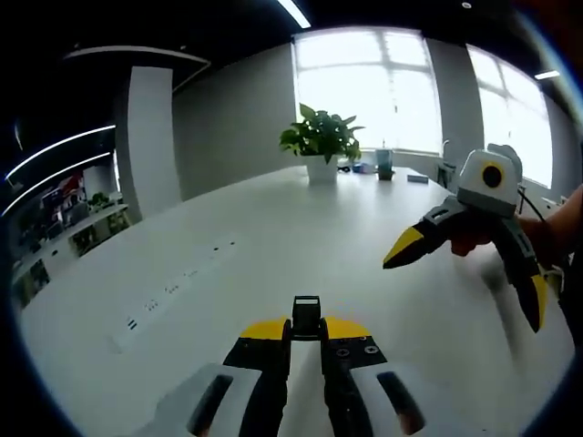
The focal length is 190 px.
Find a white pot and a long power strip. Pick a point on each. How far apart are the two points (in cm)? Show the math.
White pot: at (321, 172), depth ≈ 82.1 cm
Long power strip: at (211, 255), depth ≈ 31.1 cm
Gap across the image ≈ 38.3 cm
Depth gap = 82.1 - 31.1 = 51.0 cm
Distance = √(gap across the image² + depth gap²) = √(38.3² + 51.0²) = 63.8 cm
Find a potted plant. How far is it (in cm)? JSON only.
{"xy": [322, 137], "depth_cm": 71.8}
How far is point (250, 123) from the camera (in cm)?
224.5
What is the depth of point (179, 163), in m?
2.88
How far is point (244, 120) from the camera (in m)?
2.25
